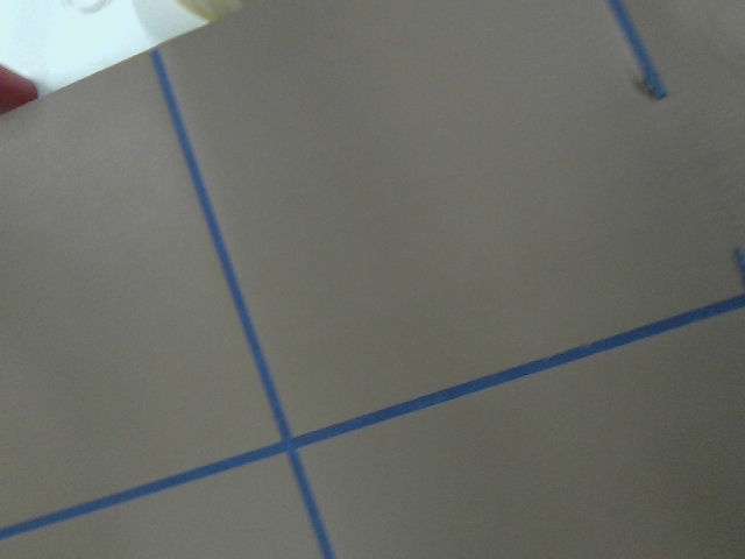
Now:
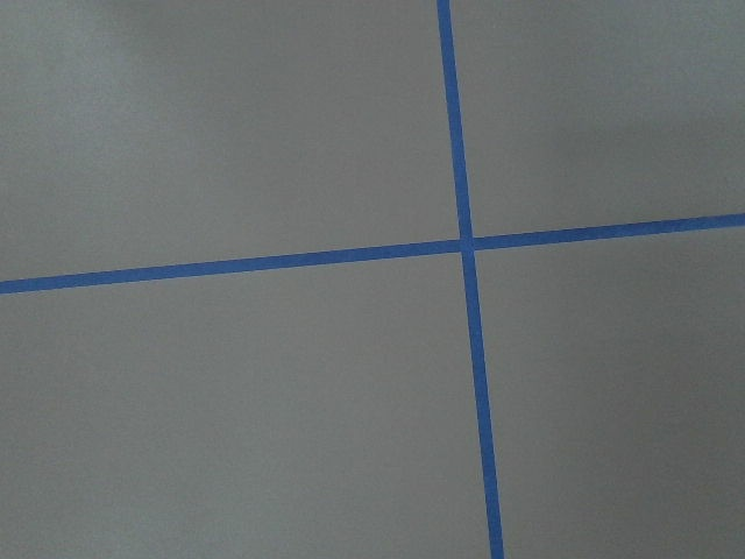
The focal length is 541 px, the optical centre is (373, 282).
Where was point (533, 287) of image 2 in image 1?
[358, 470]
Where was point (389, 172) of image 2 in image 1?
[213, 393]
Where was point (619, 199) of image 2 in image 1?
[416, 372]
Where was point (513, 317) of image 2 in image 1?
[347, 501]
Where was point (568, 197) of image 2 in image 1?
[370, 380]
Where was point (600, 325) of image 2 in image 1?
[425, 493]
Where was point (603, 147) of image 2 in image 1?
[391, 328]
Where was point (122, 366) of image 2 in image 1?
out of view
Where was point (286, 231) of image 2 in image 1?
[141, 464]
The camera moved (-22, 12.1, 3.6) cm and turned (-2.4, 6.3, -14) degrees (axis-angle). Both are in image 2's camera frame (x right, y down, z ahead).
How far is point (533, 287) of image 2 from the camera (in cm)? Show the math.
Match in image 1: (358, 470)
Lens distortion: small
With the camera's turn undone = (358, 470) rotated by (2.4, -6.3, 14) degrees = (257, 431)
Disparity in x = 257 - 533 = -276 px
Pixels from centre = 257 - 373 = -116 px
Depth = (focal length * move right - pixels from centre * move ahead) / disparity = (541 * (-22) - (-116) * 3.6) / (-276) = (-11902 - (-417.6)) / (-276) = -11484.4 / (-276) = 41.6 cm
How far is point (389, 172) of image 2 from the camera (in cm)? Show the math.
Match in image 1: (213, 393)
Lens distortion: small
With the camera's turn undone = (213, 393) rotated by (2.4, -6.3, 14) degrees = (127, 323)
Disparity in x = 127 - 389 = -262 px
Pixels from centre = 127 - 373 = -246 px
Depth = (focal length * move right - pixels from centre * move ahead) / disparity = (541 * (-22) - (-246) * 3.6) / (-262) = (-11902 - (-885.6)) / (-262) = -11016.4 / (-262) = 42.0 cm
